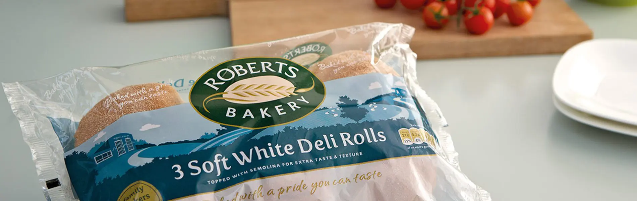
Work out how far the semolina-topped bread roll at (125, 106) is from the camera's viewpoint. I need it in millimeters. 610
Could you estimate how far the point at (152, 109) is from the camera? I need it in millimeters. 609
If I drew a straight line from the semolina-topped bread roll at (125, 106) to the green oval logo at (257, 93), how long would it be? I need it in millimeters. 99
I'm wondering how far the point at (189, 159) is from the point at (472, 147). I need it in millimeters. 298
Which one is farther, camera-wise: the point at (472, 147) or the green oval logo at (257, 93)? point at (472, 147)
What distance is the point at (267, 63) from the camera at? I need it in millimeters. 650
What distance is the point at (189, 159) from the camera at? I need it in millimeters. 577
Between the point at (152, 109) and the point at (267, 63), how far is it? I need it in millimeters. 100
